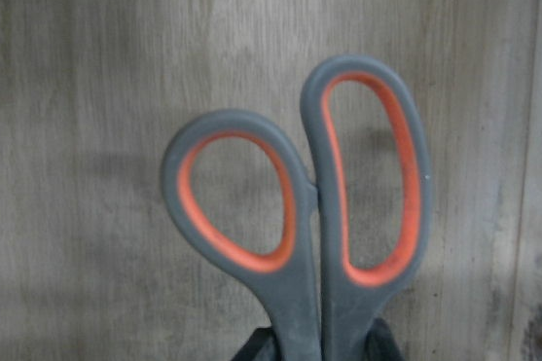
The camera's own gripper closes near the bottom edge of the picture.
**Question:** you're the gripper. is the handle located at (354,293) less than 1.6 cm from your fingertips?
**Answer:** No.

